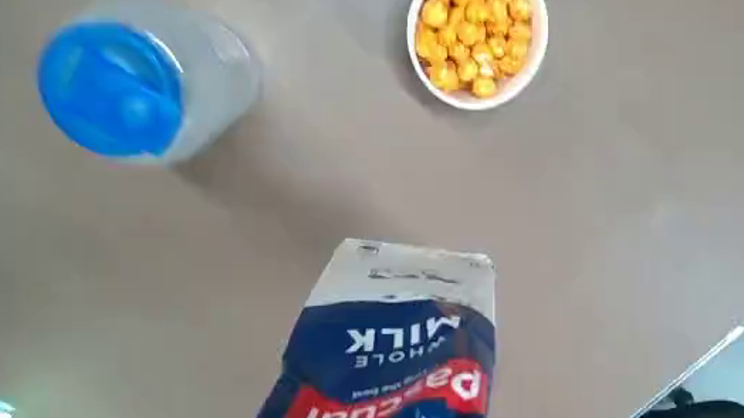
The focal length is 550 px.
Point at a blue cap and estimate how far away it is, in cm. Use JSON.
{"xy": [108, 83], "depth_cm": 25.8}
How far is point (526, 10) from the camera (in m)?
0.451
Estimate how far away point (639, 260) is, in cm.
62.7
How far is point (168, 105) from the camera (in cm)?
26.7
